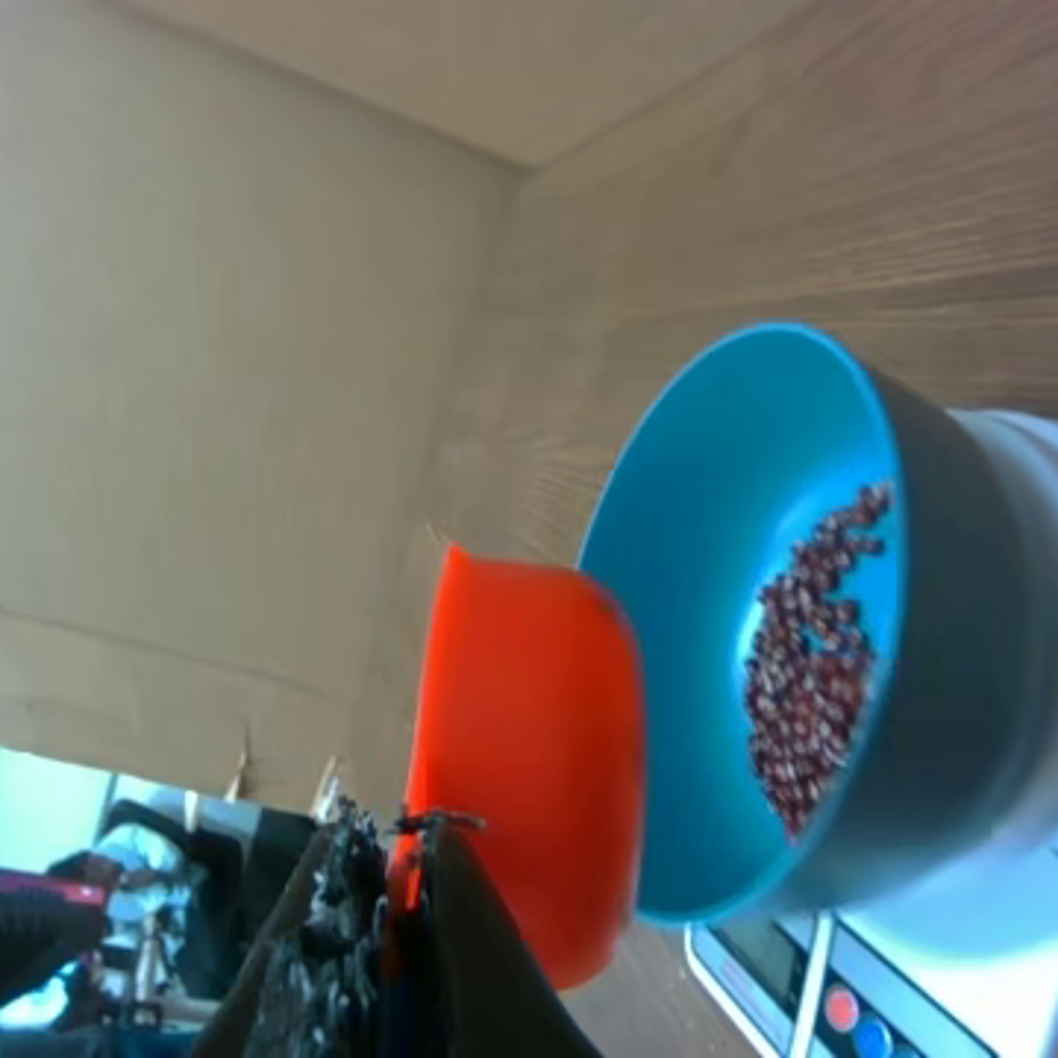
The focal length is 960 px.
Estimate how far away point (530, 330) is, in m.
0.836
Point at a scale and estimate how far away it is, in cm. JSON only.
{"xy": [965, 968], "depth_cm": 24.6}
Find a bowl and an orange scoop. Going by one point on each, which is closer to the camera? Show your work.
Bowl: pixel (783, 424), depth ≈ 30.2 cm
Orange scoop: pixel (527, 733), depth ≈ 11.9 cm
Compare the depths: 11.9 < 30.2
Answer: orange scoop
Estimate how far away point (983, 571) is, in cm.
20.5
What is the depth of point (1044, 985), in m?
0.225
